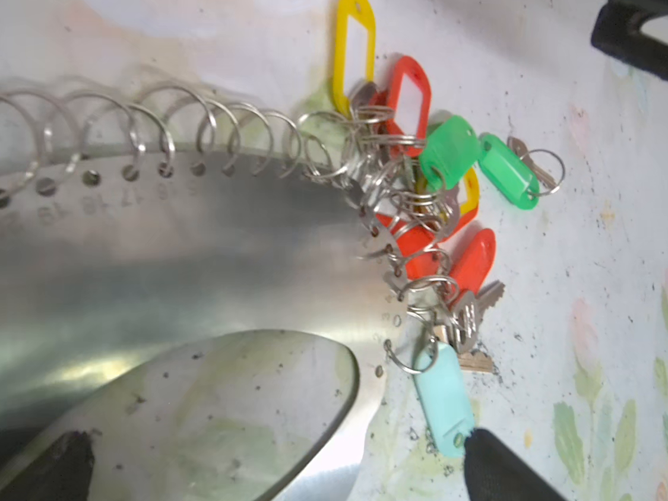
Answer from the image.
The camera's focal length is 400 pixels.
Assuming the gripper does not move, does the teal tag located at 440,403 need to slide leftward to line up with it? yep
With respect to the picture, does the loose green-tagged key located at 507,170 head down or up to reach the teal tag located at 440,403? down
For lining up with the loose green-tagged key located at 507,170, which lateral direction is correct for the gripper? right
